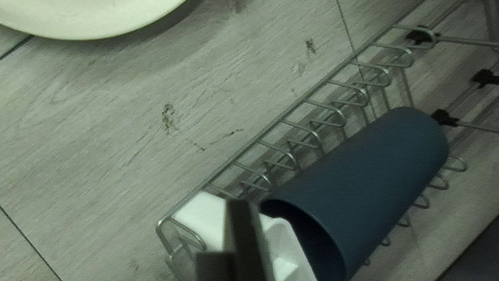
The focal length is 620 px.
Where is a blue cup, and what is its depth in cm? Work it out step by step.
Pixel: (344, 200)
Edges: (334, 149), (395, 224)
Size in pixels = √((395 - 334)² + (224 - 149)²) = 97 px
Actual size ≈ 7.2 cm
Distance from the camera = focal length × actual size / size in pixels = 620 × 7.2 / 97 = 46.0 cm
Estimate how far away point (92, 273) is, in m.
0.455
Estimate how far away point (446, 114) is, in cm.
59.9
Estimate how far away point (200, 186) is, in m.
0.482
